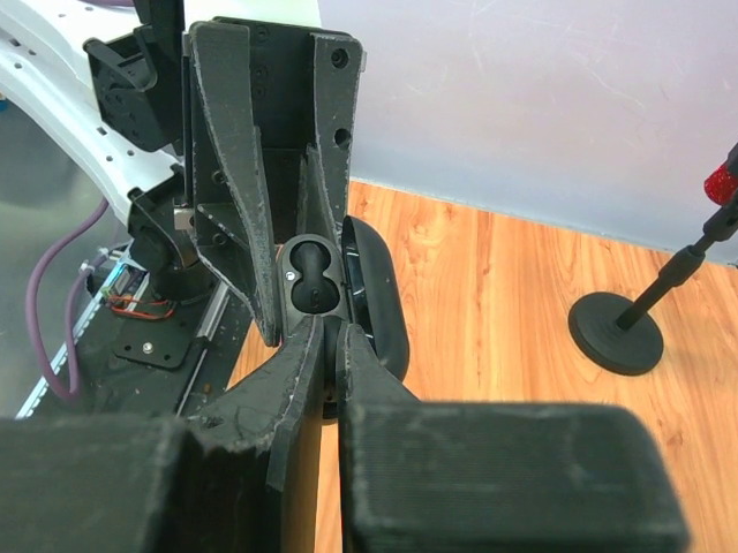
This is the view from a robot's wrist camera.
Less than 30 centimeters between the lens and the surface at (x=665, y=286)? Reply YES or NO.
NO
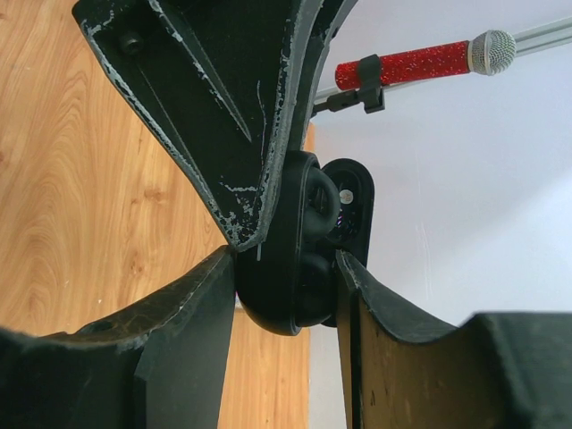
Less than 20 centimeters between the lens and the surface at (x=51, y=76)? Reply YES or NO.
NO
